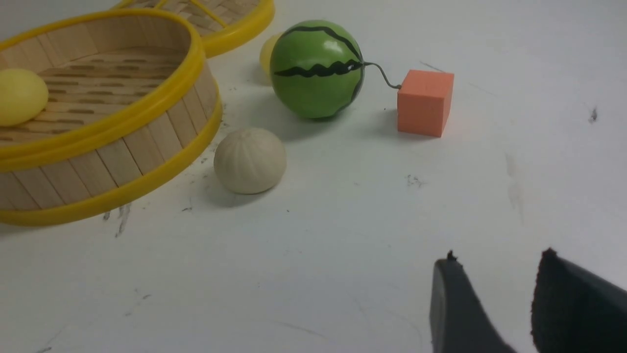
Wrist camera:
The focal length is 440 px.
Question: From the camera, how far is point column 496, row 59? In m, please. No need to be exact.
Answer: 0.40 m

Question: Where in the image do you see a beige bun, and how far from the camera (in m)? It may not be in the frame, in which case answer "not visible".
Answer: column 250, row 161, 0.30 m

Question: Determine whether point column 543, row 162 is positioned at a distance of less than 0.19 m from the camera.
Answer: No

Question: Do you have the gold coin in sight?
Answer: No

